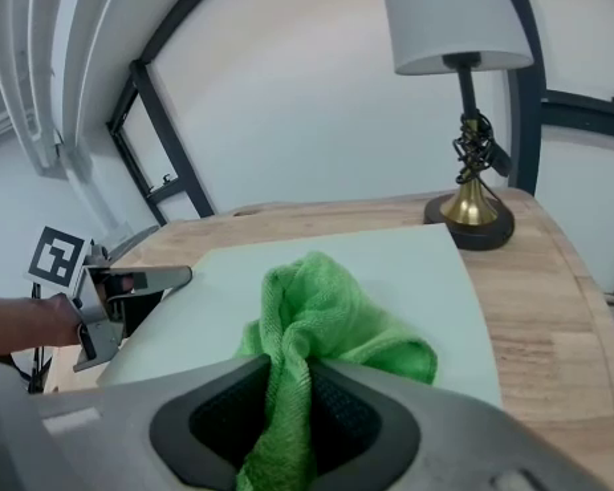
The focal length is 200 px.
- Quick sanity check: the board at (232, 300) more than 17 inches out from the camera?
A. Yes
B. No
- B.
- Give the depth of pixel (261, 252) relative to the camera.
A. 10 inches
B. 3 inches
C. 5 inches
D. 18 inches
- A.
- How far does the board at (232, 300) sit from pixel (430, 137)?
A. 86 inches
B. 146 inches
C. 29 inches
D. 50 inches
- C.
- I'd like the distance from the camera to pixel (382, 297).
A. 6 inches
B. 3 inches
C. 10 inches
D. 2 inches
- A.
- Distance of pixel (395, 421) from the lens (inches)? Roughly is fine.
- 2 inches
- Find the depth of pixel (264, 300).
A. 9 inches
B. 6 inches
C. 4 inches
D. 3 inches
- C.
